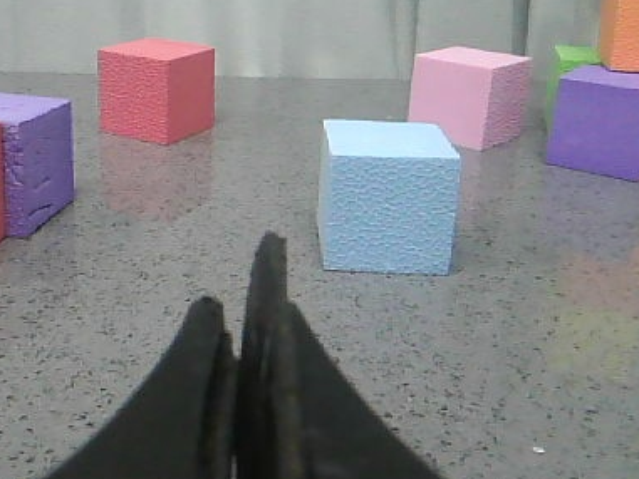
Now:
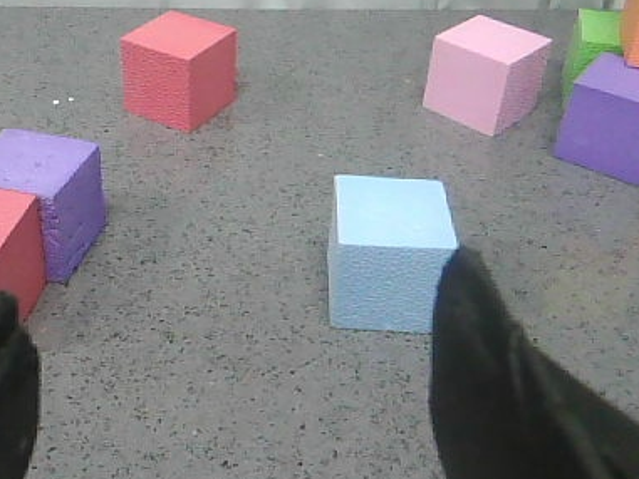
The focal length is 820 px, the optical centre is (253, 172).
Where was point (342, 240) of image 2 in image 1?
[335, 152]
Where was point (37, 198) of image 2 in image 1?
[1, 124]
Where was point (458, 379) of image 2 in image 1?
on the gripper
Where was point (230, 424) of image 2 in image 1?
hidden
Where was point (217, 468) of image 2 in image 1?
hidden
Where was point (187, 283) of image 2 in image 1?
[162, 239]
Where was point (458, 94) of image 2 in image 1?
[442, 112]
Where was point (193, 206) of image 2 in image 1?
[170, 190]
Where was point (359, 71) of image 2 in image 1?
[340, 112]
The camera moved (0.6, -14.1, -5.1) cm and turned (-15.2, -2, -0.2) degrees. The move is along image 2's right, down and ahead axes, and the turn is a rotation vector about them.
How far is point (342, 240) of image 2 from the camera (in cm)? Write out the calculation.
Same point in image 1: (335, 152)
Lens distortion: small
Without the rotation = (335, 152) rotated by (15.2, 2, 0.2) degrees = (369, -73)
Disparity in y = -73 - 240 = -313 px
Pixels from centre = -73 - 172 = -245 px
Depth = (focal length · move down - pixels from centre · move ahead) / disparity = (820 · (-14.1) - (-245) · (-5.1)) / (-313) = (-11562 - 1249.5) / (-313) = -12811.5 / (-313) = 40.9 cm
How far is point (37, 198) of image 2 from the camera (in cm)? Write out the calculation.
Same point in image 1: (1, 124)
Lens distortion: small
Without the rotation = (1, 124) rotated by (15.2, 2, 0.2) degrees = (20, -102)
Disparity in y = -102 - 198 = -300 px
Pixels from centre = -102 - 172 = -274 px
Depth = (focal length · move down - pixels from centre · move ahead) / disparity = (820 · (-14.1) - (-274) · (-5.1)) / (-300) = (-11562 - 1397.4) / (-300) = -12959.4 / (-300) = 43.2 cm
